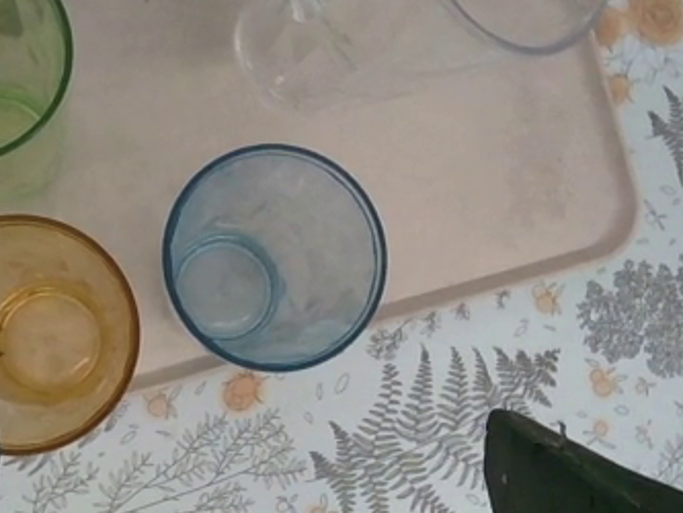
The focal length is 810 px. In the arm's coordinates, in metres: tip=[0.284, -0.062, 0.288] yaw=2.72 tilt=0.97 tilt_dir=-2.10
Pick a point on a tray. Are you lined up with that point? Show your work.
Tray: at (495, 175)
Going straight down, the gripper lands at: (159, 407)
Error right in the image ~ 0.189 m
Error up in the image ~ 0.132 m
Image right, in the arm's axes = (cos(yaw), sin(yaw)) = (cos(2.72), sin(2.72)) = (-0.912, 0.409)
Image up, in the arm's axes = (-sin(yaw), cos(yaw)) = (-0.409, -0.912)
Move = error right * image right + error up * image up = 0.189 * (-0.912, 0.409) + 0.132 * (-0.409, -0.912) = (-0.226, -0.043) m
Goal = tip + move = (0.284, -0.062) + (-0.226, -0.043) = (0.058, -0.105) m
Distance to move = sqrt((-0.226)**2 + (-0.043)**2) = 0.230 m
Lined up (within 0.02 m)? 0.230 >= 0.02, so no
